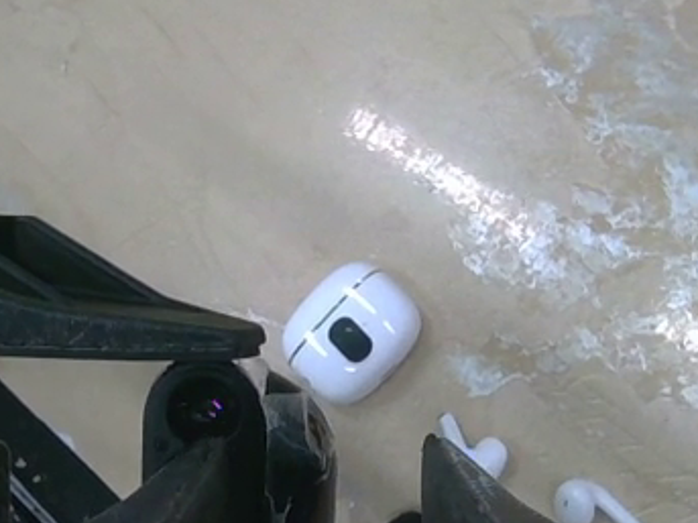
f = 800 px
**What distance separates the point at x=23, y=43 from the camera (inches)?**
~16.7in

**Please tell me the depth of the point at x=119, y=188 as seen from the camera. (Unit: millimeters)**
~386mm

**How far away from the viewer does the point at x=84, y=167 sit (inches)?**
~15.5in

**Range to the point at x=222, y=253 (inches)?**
~14.2in

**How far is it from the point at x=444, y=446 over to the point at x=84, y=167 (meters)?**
~0.308m

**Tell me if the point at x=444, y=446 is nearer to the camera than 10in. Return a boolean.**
true

